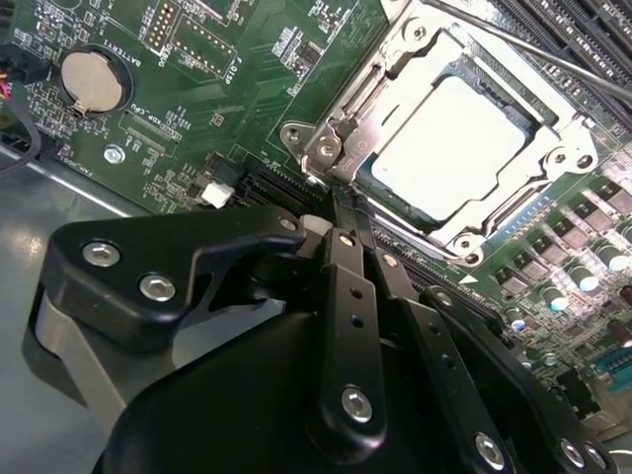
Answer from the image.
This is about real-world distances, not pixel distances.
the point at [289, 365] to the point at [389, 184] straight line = 9cm
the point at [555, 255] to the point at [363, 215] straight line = 8cm
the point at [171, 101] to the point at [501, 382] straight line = 13cm
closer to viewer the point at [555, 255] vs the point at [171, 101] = The point at [171, 101]
